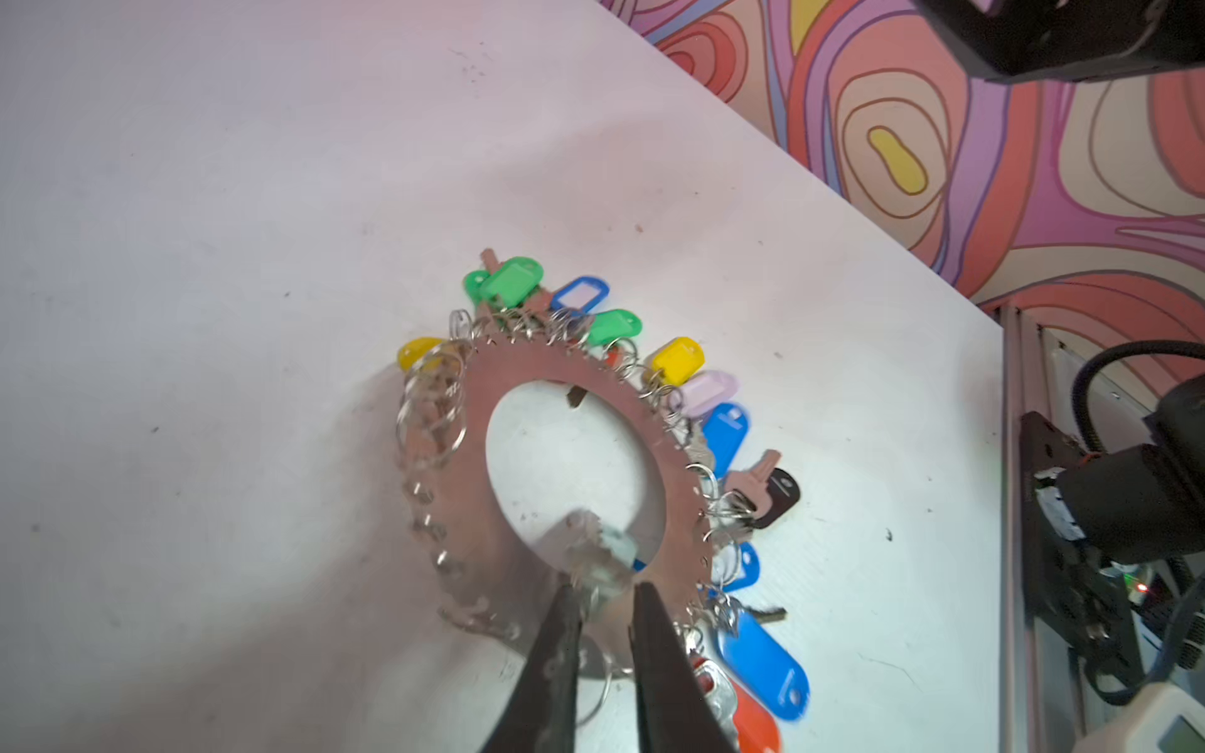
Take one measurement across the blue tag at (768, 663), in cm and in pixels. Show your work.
Real size ≈ 2.5 cm
Opposite edges: (745, 686), (784, 649)
Size in the image = sqrt((784 - 745)^2 + (686 - 649)^2) = 54 px
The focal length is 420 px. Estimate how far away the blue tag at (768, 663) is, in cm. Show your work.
Distance from the camera = focal length * real size / size in the image = 420 * 2.5 / 54 = 19.4 cm
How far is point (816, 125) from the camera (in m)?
0.56
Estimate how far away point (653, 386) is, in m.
0.22
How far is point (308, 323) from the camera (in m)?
0.19
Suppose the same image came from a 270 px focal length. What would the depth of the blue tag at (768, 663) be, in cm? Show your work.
Distance from the camera = focal length * real size / size in the image = 270 * 2.5 / 54 = 12.5 cm
